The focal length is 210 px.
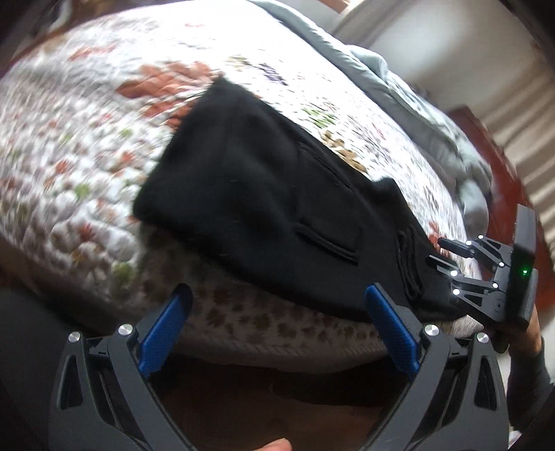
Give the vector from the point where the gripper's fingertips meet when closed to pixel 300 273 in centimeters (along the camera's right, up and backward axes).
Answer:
(1.6, 0.2, -2.2)

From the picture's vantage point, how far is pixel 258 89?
26.5 cm

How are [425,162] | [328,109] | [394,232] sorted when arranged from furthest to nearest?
[425,162], [328,109], [394,232]

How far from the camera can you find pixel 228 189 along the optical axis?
122 millimetres

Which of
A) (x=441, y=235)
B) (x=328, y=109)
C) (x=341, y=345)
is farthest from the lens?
(x=441, y=235)

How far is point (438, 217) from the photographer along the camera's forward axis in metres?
0.513

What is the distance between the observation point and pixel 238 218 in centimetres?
12.5

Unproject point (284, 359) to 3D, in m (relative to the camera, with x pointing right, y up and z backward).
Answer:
(0.004, -0.109, -0.153)

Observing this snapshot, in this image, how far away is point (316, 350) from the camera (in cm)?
16.5

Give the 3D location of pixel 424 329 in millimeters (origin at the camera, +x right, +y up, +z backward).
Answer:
(58, -40, -63)

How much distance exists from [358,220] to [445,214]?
64.4 centimetres

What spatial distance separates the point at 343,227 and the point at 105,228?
20.0cm

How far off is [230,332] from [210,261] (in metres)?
0.051

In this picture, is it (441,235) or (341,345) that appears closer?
(341,345)

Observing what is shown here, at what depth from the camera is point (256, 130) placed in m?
0.154

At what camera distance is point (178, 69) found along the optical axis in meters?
0.192

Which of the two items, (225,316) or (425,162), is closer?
(225,316)

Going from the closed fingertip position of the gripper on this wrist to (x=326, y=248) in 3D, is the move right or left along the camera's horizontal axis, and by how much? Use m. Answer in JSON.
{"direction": "right", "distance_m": 0.040}

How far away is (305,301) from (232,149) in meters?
0.120

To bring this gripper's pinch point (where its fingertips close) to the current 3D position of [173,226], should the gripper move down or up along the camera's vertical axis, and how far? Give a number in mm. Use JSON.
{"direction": "up", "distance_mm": 36}

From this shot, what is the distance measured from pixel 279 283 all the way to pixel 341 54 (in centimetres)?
120.8

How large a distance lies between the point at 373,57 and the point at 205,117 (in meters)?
1.410

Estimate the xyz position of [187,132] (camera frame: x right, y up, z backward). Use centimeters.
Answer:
(-5.4, 5.7, -11.0)

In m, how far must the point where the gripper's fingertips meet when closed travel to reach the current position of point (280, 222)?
0.042

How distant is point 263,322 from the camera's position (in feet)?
0.475

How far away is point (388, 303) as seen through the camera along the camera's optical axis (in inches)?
3.42
